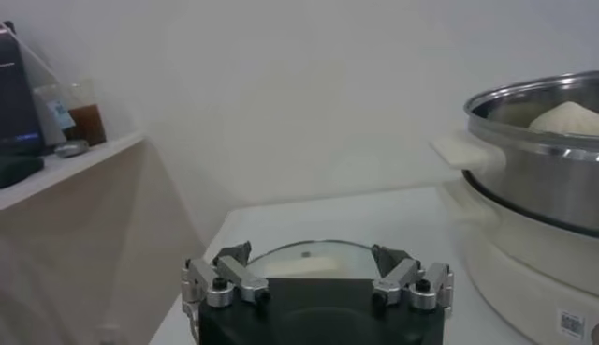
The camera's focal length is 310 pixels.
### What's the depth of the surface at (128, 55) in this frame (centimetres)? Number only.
63.7

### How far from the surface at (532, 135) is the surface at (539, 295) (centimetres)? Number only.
14.6

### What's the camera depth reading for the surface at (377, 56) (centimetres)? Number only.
57.7

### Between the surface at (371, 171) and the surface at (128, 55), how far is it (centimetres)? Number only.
56.3

